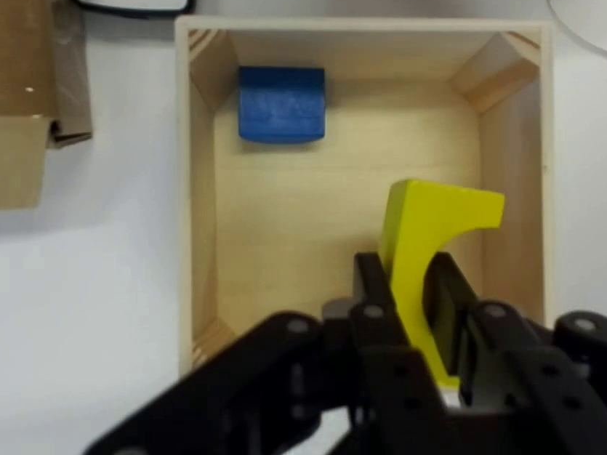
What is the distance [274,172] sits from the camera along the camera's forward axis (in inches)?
9.48

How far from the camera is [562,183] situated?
26.0cm

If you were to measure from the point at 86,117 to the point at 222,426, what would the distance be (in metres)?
0.183

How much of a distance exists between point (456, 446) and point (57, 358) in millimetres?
235

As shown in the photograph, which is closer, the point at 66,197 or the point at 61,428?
the point at 66,197

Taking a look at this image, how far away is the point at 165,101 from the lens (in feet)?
0.789

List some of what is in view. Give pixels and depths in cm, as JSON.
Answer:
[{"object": "yellow block", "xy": [413, 246], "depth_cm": 16.0}, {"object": "blue block", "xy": [282, 105], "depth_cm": 22.2}]

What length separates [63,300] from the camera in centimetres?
25.5

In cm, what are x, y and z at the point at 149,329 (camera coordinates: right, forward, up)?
(-7.5, 26.0, -5.0)

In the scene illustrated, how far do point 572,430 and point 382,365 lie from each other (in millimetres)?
32

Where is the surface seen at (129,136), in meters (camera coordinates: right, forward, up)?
(-0.079, 0.242, 0.041)

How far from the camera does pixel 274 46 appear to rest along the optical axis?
0.658ft

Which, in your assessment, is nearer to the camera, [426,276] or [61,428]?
[426,276]

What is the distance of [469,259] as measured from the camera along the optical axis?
0.808ft

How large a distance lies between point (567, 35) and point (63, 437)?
312mm

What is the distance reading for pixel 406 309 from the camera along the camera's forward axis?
0.162 metres

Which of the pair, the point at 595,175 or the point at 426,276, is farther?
the point at 595,175

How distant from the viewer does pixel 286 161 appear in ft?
0.790
